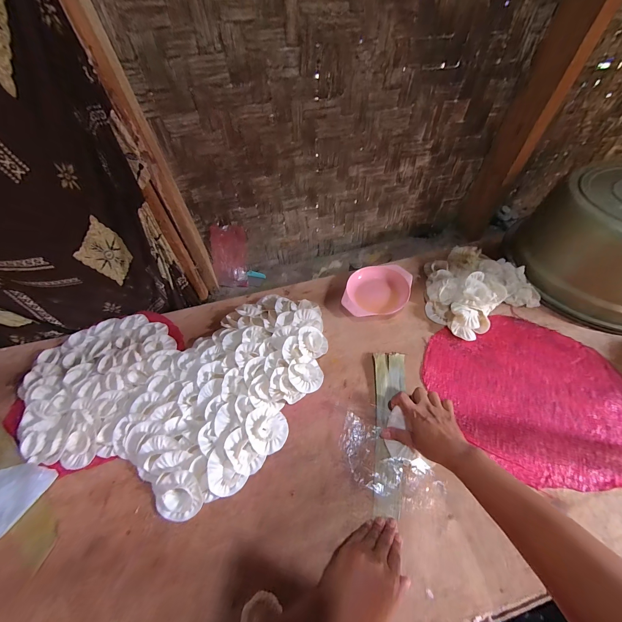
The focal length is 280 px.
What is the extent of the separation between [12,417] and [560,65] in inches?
50.19

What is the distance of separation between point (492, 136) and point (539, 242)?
0.32 metres

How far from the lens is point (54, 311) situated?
2.063 feet

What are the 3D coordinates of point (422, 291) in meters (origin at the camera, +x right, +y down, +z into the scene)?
(0.282, -0.050, 0.698)

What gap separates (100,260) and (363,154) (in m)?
0.65

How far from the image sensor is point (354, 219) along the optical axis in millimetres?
844

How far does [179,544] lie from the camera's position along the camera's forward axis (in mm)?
410

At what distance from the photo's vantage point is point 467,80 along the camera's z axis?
2.034ft

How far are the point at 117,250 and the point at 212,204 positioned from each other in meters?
0.25

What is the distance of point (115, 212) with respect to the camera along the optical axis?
504 mm

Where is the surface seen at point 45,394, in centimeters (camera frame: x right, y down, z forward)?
(-51.9, 16.3, 54.3)

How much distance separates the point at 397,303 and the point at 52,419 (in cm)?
73.6

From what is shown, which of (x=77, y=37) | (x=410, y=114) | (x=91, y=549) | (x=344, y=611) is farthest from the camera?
(x=410, y=114)

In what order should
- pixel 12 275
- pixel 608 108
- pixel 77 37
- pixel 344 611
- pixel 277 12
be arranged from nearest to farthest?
pixel 344 611
pixel 77 37
pixel 277 12
pixel 12 275
pixel 608 108

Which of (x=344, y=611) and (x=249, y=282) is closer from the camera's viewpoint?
(x=344, y=611)

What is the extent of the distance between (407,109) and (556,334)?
1.960 feet

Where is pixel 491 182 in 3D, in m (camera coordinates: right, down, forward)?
(0.504, -0.359, 0.773)

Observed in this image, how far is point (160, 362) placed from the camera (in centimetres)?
59.0

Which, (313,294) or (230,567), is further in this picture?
(313,294)

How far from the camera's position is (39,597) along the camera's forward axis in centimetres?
37.9

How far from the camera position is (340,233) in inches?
34.29

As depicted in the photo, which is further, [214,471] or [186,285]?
[186,285]

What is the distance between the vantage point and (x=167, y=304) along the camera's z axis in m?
0.69
